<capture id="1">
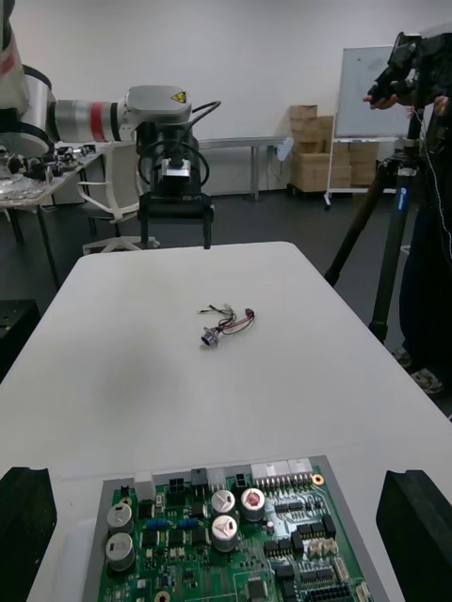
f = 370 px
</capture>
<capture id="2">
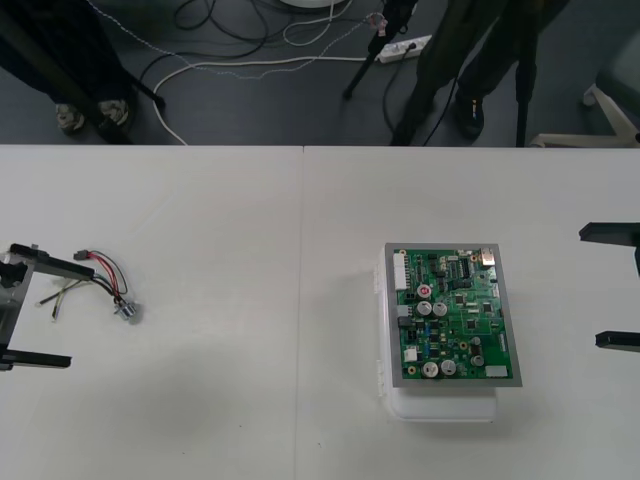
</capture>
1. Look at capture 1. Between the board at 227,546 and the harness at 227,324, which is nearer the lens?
The board.
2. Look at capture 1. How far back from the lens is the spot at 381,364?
About 0.674 m.
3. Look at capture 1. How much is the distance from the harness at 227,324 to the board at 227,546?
About 0.577 m.
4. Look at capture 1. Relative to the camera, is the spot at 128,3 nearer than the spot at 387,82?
No.
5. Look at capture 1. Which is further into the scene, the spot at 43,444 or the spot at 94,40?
The spot at 94,40.
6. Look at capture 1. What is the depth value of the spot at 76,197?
About 5.152 m.
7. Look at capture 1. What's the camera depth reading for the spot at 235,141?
About 4.949 m.
